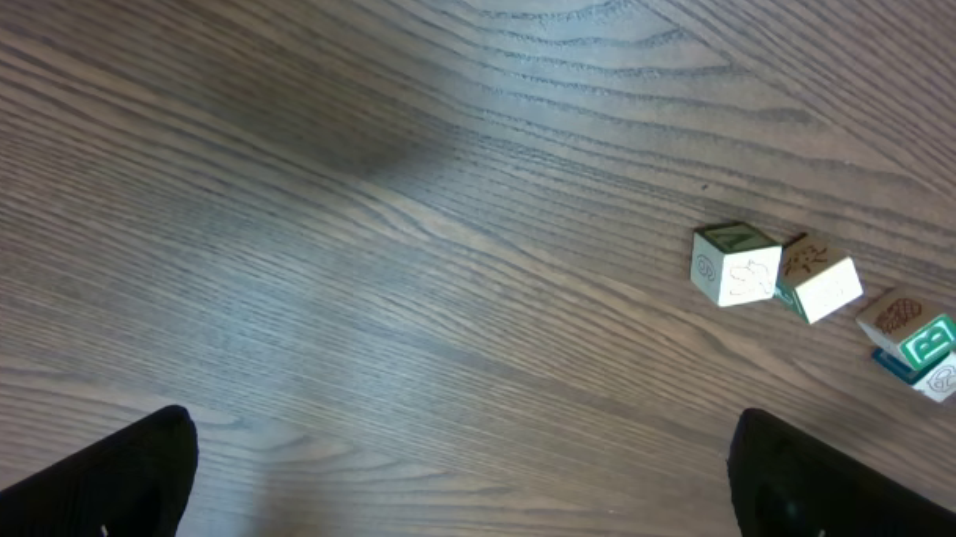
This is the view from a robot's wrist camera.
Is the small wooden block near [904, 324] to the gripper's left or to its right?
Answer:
Right
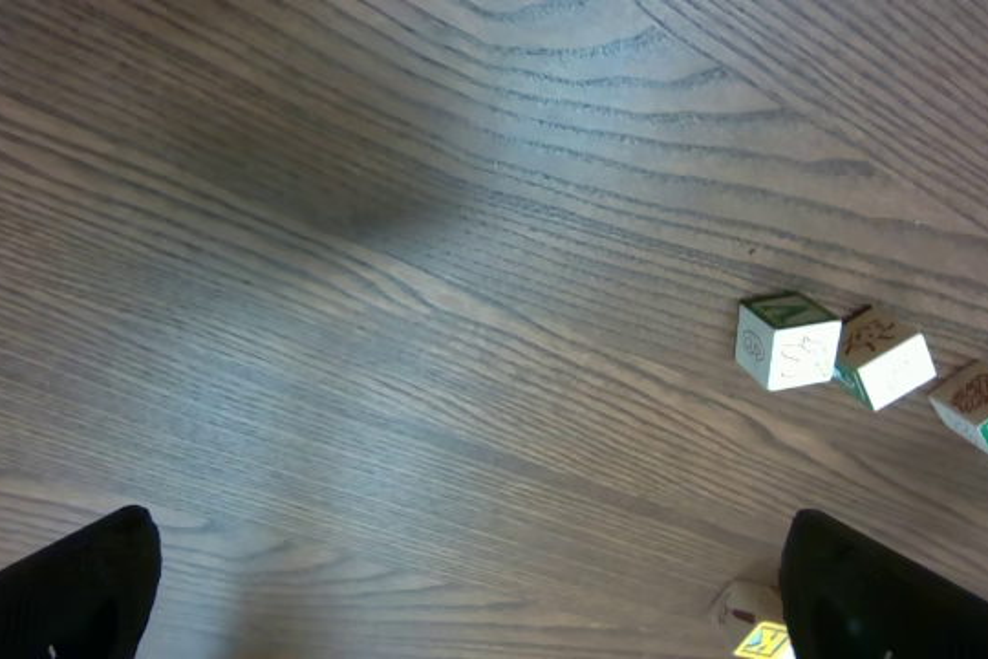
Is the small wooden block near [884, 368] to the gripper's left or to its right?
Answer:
Right
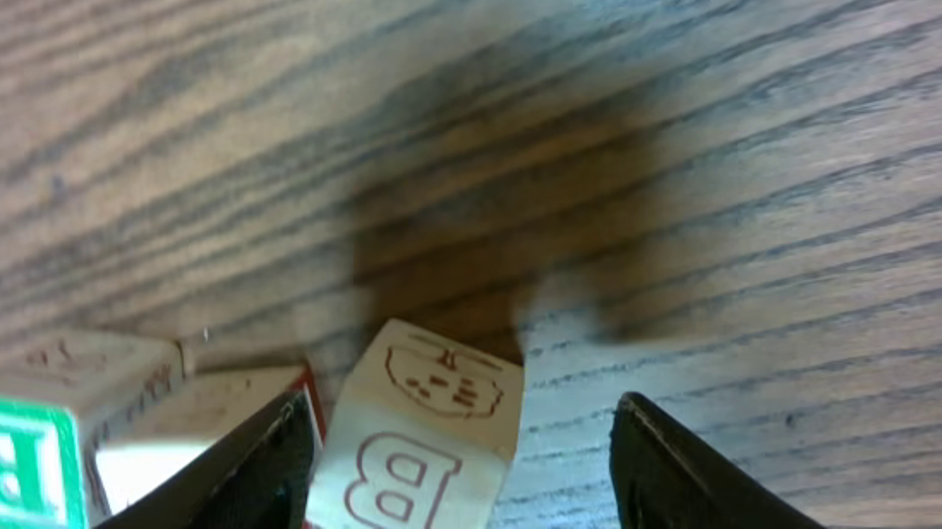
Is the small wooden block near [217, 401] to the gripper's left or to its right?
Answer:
Left
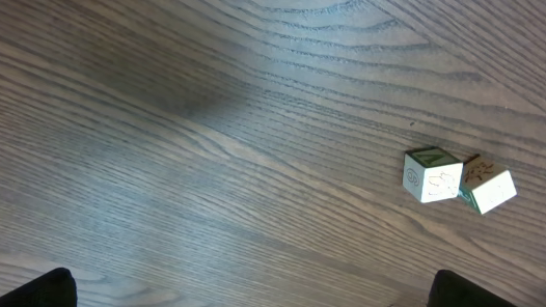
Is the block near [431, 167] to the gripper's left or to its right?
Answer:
Right
